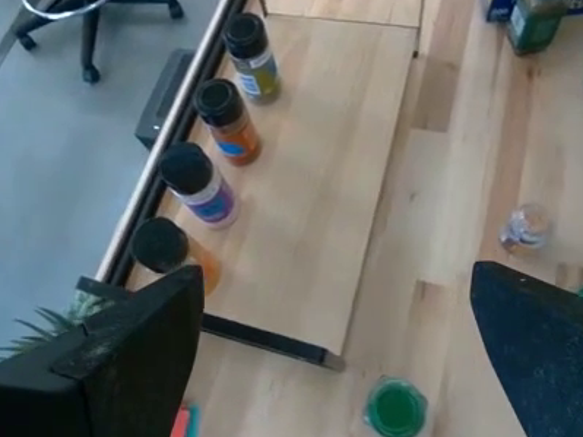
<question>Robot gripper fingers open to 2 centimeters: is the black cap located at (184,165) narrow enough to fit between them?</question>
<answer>no</answer>
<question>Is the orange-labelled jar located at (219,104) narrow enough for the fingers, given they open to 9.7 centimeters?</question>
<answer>yes</answer>
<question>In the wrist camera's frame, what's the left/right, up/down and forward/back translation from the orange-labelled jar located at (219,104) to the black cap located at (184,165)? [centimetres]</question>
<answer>2.7 centimeters left, then 6.0 centimeters down, then 2.8 centimeters back</answer>
